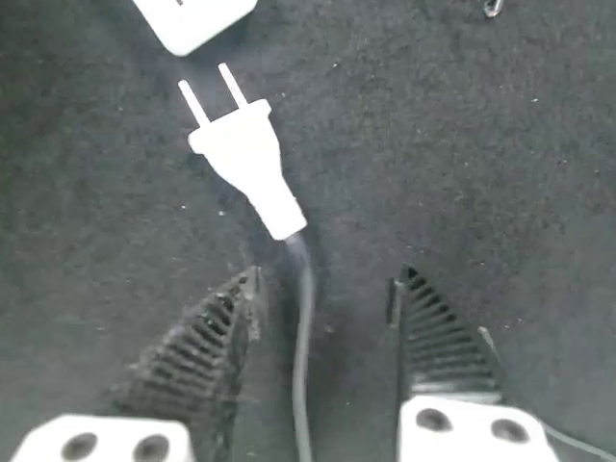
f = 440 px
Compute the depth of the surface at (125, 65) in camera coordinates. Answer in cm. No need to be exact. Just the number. 13
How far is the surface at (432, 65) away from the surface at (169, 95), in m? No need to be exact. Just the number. 0.08
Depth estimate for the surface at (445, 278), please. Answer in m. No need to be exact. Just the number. 0.16
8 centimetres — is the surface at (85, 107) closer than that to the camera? no
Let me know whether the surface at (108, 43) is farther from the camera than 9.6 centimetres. yes
